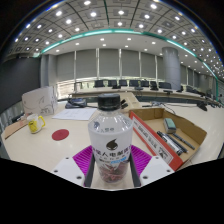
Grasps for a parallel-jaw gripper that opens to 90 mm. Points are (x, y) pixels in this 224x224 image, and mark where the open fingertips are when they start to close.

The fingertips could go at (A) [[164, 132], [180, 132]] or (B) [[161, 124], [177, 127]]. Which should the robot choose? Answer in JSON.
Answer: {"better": "B", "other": "misses"}

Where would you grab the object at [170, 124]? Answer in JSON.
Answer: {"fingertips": [[161, 122], [177, 127]]}

